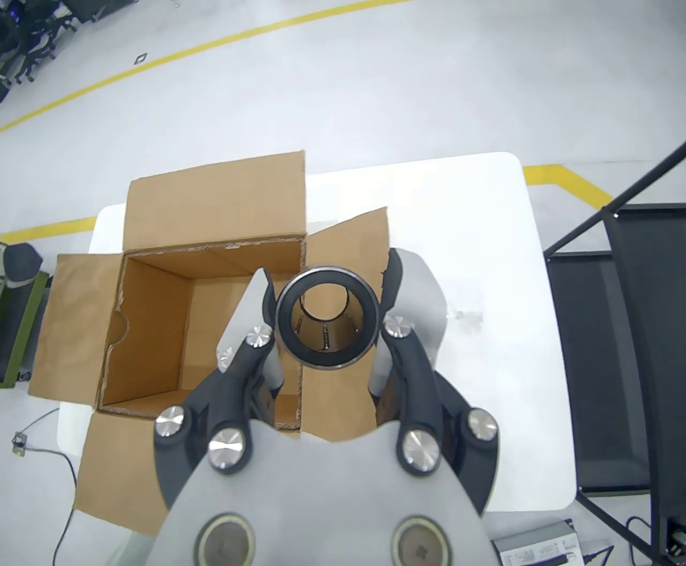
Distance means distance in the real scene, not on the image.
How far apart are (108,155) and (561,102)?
274.5cm

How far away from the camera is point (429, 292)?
0.090 meters

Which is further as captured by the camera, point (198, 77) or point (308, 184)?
point (198, 77)

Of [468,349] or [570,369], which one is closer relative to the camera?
[468,349]

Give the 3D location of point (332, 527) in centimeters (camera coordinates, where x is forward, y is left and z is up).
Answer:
(4.5, 0.0, -4.7)

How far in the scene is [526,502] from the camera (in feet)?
1.099

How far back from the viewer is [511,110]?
45.71 inches

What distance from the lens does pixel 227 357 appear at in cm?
8.7

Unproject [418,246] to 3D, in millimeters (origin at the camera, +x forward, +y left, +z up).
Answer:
(466, -161, 52)

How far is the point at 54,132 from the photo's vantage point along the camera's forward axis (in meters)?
2.030

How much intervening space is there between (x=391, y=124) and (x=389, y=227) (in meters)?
1.082

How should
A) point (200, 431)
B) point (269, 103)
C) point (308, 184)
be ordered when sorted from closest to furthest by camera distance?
point (200, 431), point (308, 184), point (269, 103)

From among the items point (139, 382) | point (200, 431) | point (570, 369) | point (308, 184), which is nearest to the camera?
point (200, 431)

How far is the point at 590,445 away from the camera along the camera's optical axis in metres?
0.735

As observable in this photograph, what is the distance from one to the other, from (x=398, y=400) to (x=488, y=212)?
48.8 centimetres

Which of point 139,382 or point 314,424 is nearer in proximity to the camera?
point 314,424

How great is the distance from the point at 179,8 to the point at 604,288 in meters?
3.679

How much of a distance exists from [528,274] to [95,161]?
2531mm

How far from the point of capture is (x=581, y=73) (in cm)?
111.8

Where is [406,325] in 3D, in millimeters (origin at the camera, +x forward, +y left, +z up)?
(83, -25, -17)

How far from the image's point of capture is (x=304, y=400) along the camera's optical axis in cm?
28.5

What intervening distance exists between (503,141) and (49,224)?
2.812 meters

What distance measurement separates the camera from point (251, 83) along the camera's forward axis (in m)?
1.605
